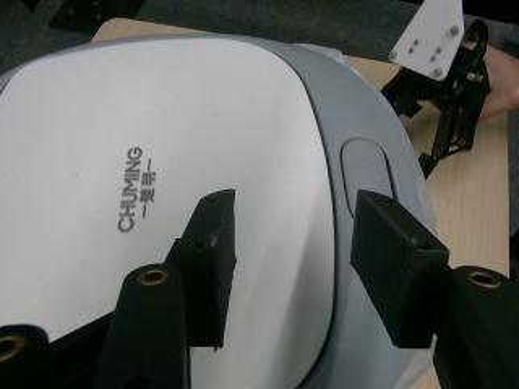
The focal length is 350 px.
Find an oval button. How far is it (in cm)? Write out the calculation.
Position in the image: (367, 174)
Endpoints: (344, 179), (388, 173)
Size in pixels = √((388 - 344)² + (179 - 173)²) = 44 px
Actual size ≈ 1.9 cm
Distance = focal length · actual size / size in pixels = 350 · 1.9 / 44 = 15.1 cm
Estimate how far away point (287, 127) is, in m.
0.157
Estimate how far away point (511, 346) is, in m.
0.052
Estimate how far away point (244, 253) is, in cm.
13.3
